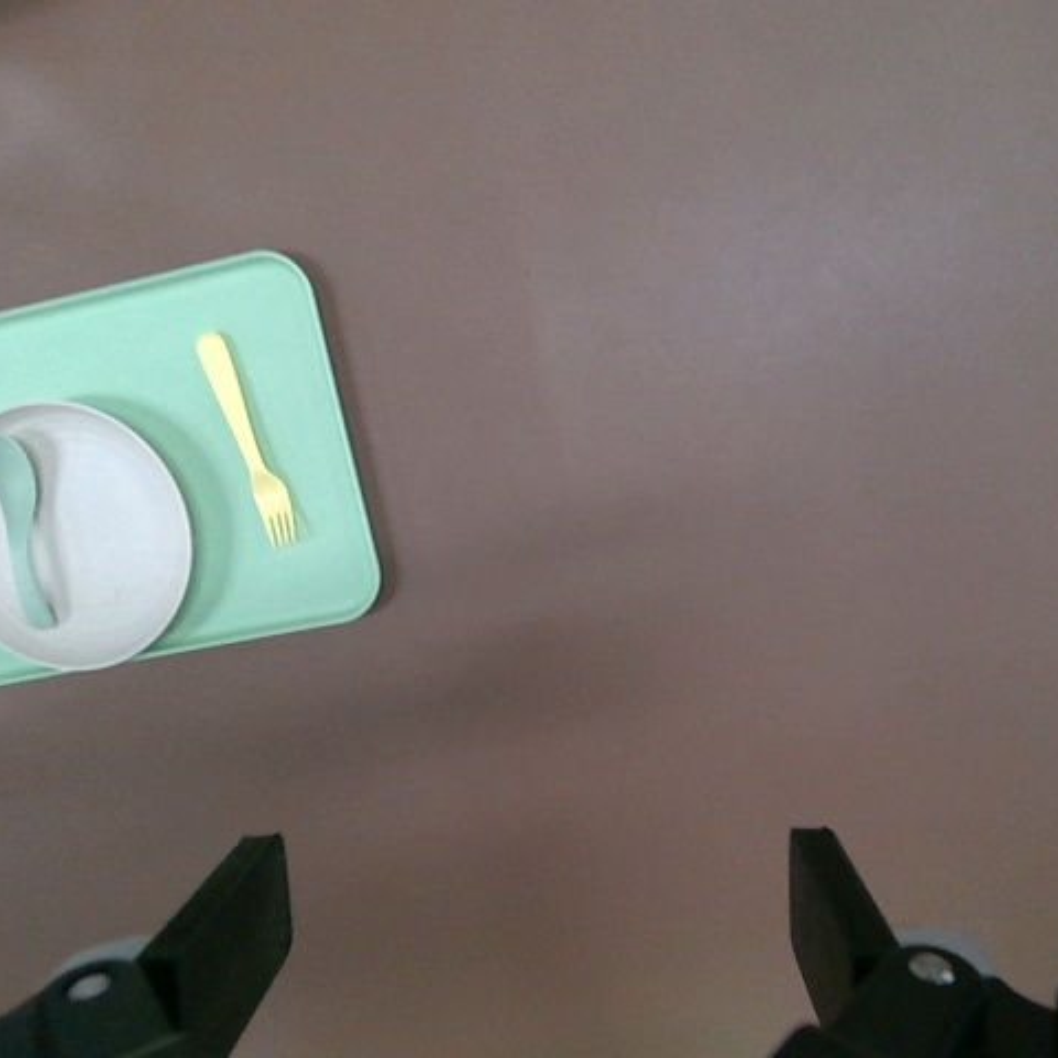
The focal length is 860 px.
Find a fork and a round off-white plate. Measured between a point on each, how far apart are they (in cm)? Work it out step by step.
Fork: pixel (270, 494), depth ≈ 61.4 cm
Round off-white plate: pixel (113, 545), depth ≈ 63.0 cm
Offset across the image ≈ 12.9 cm
Depth offset = 63.0 - 61.4 = 1.6 cm
Distance = sqrt(offset across the image^2 + depth offset^2) = sqrt(12.9^2 + 1.6^2) = 13.0 cm
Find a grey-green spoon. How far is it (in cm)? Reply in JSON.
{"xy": [9, 472], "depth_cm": 61.8}
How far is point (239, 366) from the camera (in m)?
0.603
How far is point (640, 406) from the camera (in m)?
0.584
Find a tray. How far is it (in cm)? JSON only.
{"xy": [113, 347], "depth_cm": 60.8}
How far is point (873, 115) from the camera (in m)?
0.540
